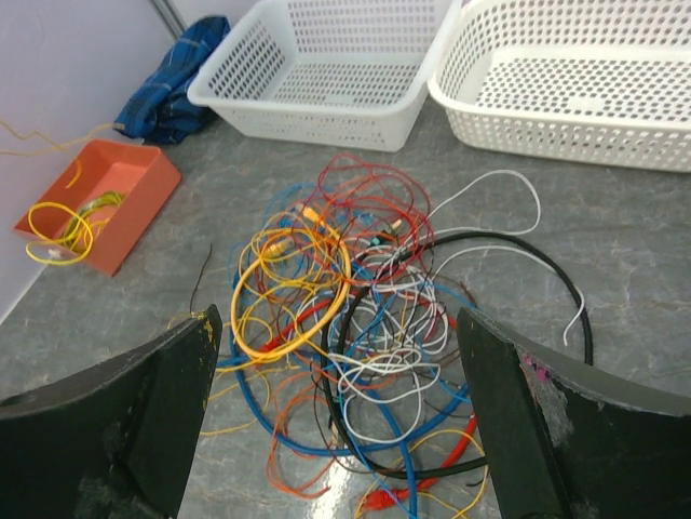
The camera sees pixel (478,383) at a depth of 12.7 cm.
Given pixel (165,82) and pixel (67,458), the farther one from the lens is pixel (165,82).
Along the optical axis, pixel (271,182) lies beyond pixel (471,201) by 11.5 cm.
The camera sees pixel (554,254) at a depth of 43.6 cm.
The estimated distance from pixel (67,458) to pixel (554,254) is 45.5 cm.
